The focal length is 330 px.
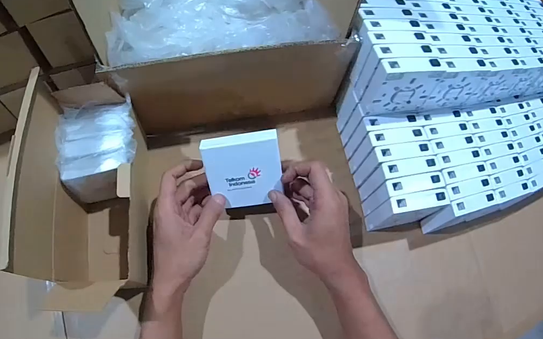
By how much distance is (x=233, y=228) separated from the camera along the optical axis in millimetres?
411

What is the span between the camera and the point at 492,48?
0.38m

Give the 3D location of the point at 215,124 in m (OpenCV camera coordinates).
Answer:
(-0.079, -0.064, 0.465)

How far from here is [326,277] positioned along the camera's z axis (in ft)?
1.11

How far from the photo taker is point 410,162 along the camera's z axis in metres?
0.38

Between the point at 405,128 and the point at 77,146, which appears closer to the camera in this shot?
the point at 77,146

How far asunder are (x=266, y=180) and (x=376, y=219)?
150mm

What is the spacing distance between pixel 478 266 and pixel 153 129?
20.27 inches

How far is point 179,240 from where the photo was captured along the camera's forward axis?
327 mm

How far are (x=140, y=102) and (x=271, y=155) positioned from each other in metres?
0.17

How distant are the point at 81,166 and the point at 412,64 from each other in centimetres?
38.3

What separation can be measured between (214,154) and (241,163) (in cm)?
3.1

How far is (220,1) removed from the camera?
0.41 metres

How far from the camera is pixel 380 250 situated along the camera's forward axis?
422 mm

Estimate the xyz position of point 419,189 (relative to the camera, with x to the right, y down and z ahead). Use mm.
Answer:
(177, 23, 368)

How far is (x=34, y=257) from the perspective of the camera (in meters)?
0.27

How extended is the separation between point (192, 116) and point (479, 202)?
0.40 m

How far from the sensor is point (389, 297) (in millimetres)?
399

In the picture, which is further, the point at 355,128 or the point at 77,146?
the point at 355,128

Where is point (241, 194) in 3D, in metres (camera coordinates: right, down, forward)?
(-0.034, 0.029, 0.381)
